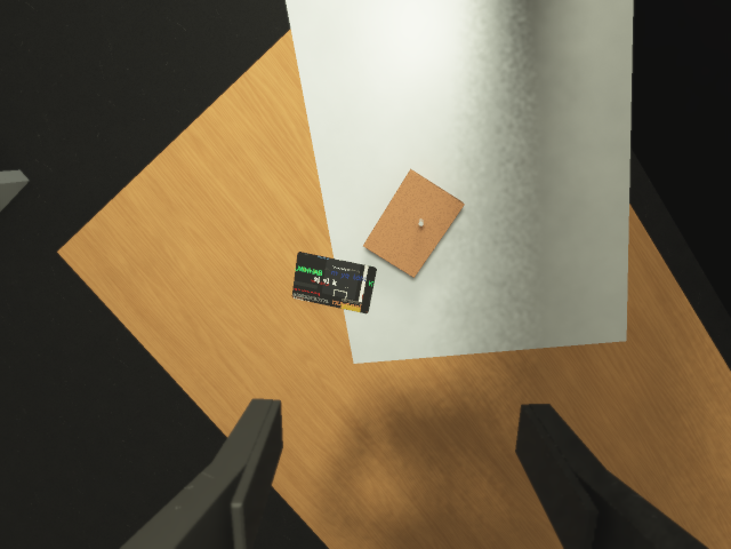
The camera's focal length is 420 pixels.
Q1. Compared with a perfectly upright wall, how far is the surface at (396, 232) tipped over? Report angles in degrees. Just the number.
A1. 90

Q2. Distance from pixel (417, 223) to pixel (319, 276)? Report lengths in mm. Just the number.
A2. 121

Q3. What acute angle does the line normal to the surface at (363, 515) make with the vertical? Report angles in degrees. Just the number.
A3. 0

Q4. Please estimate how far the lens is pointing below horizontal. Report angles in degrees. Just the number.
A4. 71

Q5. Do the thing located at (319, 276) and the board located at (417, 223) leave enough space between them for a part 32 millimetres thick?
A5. no

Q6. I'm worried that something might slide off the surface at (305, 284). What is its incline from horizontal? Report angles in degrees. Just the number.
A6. 0

